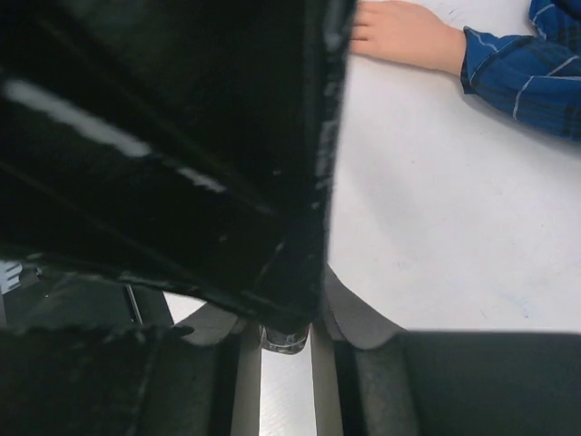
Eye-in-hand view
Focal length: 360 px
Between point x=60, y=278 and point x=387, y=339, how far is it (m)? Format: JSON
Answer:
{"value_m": 0.421}
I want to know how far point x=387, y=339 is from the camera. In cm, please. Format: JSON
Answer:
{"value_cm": 6.7}
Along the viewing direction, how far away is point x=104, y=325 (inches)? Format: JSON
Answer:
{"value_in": 14.2}
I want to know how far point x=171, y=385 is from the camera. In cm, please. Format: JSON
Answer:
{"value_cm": 4.6}
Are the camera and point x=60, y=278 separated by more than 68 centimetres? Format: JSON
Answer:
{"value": false}
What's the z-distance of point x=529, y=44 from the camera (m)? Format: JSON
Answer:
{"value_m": 0.359}
